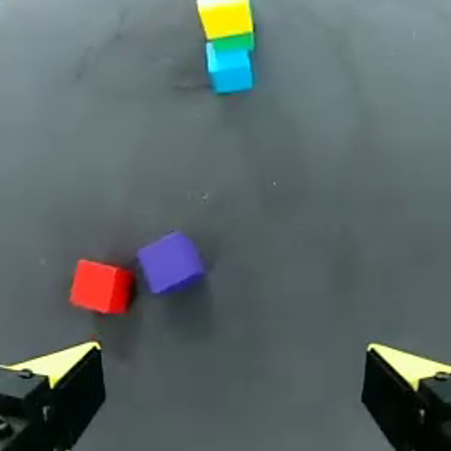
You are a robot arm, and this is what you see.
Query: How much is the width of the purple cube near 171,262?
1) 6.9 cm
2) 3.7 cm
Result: 2
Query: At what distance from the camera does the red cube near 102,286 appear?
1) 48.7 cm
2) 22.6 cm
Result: 2
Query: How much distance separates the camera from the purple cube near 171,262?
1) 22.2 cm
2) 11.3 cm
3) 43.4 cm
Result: 1
